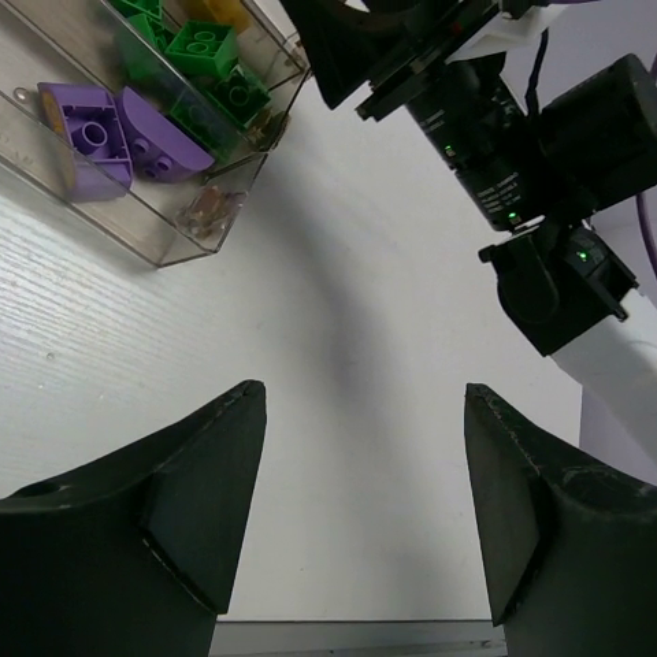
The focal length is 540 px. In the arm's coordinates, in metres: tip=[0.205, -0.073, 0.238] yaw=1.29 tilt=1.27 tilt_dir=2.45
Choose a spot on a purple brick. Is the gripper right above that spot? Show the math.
Purple brick: at (166, 156)
Spot straight below the gripper: (43, 409)
Gap right in the picture ~ 0.038 m
Gap up in the picture ~ 0.151 m
Picture right, in the arm's axes = (cos(yaw), sin(yaw)) = (cos(1.29), sin(1.29)) = (0.277, 0.961)
Picture up, in the arm's axes = (-sin(yaw), cos(yaw)) = (-0.961, 0.277)
Move = gap right * picture right + gap up * picture up = 0.038 * (0.277, 0.961) + 0.151 * (-0.961, 0.277) = (-0.135, 0.078) m
Goal = tip + move = (0.205, -0.073) + (-0.135, 0.078) = (0.070, 0.005) m
Distance to move = sqrt((-0.135)**2 + 0.078**2) = 0.156 m
Lined up (within 0.02 m)? 0.156 >= 0.02, so no
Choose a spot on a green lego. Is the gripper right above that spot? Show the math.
Green lego: at (203, 48)
Spot straight below the gripper: (43, 409)
Gap right in the picture ~ 0.049 m
Gap up in the picture ~ 0.227 m
Picture right, in the arm's axes = (cos(yaw), sin(yaw)) = (cos(1.29), sin(1.29)) = (0.277, 0.961)
Picture up, in the arm's axes = (-sin(yaw), cos(yaw)) = (-0.961, 0.277)
Move = gap right * picture right + gap up * picture up = 0.049 * (0.277, 0.961) + 0.227 * (-0.961, 0.277) = (-0.205, 0.110) m
Goal = tip + move = (0.205, -0.073) + (-0.205, 0.110) = (0.000, 0.037) m
Distance to move = sqrt((-0.205)**2 + 0.110**2) = 0.233 m
Lined up (within 0.02 m)? 0.233 >= 0.02, so no
